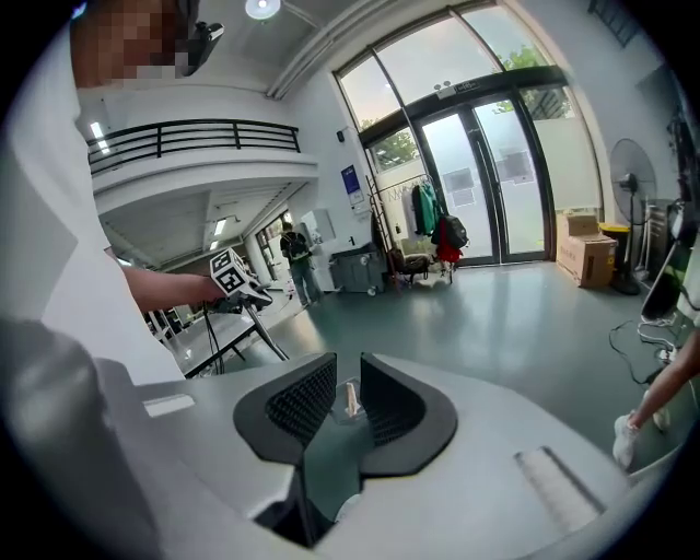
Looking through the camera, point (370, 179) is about 2.6 meters away.
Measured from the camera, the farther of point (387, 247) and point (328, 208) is point (328, 208).
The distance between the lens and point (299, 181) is 2.9 meters.
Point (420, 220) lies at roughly 2.0 meters from the camera.
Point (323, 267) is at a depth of 3.3 meters.
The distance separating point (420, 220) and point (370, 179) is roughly 1.2 meters.
